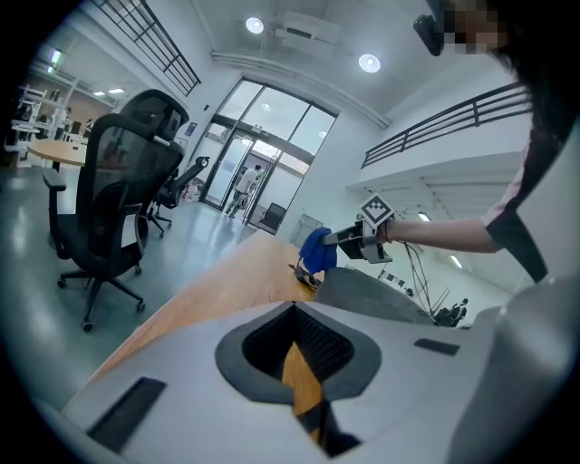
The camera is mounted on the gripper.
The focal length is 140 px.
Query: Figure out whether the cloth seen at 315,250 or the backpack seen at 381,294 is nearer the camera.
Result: backpack
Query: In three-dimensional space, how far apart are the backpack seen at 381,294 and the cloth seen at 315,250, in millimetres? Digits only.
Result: 197
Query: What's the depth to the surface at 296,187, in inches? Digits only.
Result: 157.1
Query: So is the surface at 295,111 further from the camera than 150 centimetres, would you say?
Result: yes
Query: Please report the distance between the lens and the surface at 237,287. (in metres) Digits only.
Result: 0.284
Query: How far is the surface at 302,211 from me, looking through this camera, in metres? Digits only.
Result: 3.796
